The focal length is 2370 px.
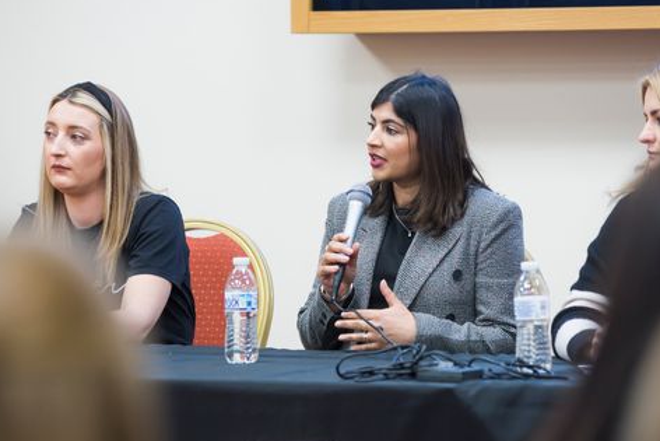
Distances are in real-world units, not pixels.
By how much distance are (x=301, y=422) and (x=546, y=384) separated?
44 centimetres

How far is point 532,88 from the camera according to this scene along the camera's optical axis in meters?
7.70

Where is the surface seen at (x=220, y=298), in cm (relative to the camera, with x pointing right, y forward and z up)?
(-29, 632, -21)

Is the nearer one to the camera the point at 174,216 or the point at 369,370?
the point at 369,370

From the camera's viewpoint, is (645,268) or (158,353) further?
(158,353)

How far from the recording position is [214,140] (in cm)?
808

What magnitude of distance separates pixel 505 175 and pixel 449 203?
6.31 feet

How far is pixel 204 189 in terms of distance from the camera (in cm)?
811

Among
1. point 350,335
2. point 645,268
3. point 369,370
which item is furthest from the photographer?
point 350,335

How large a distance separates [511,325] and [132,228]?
943 mm

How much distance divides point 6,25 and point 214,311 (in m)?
2.39

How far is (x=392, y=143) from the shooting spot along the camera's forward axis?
19.3ft

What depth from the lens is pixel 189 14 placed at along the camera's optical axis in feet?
26.6

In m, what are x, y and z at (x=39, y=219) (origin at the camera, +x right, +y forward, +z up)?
(-0.72, 5.87, 0.00)

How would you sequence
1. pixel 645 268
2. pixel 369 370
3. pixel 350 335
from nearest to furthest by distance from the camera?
1. pixel 645 268
2. pixel 369 370
3. pixel 350 335

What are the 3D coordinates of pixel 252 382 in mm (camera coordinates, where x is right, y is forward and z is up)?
(-138, 4217, -289)

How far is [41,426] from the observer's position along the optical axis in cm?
133

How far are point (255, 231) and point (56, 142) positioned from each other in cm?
234

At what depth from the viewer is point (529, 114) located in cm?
771

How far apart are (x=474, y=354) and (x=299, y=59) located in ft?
10.3

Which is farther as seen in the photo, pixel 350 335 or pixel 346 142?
pixel 346 142

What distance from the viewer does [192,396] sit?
4241 millimetres

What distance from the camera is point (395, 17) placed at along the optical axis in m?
7.44
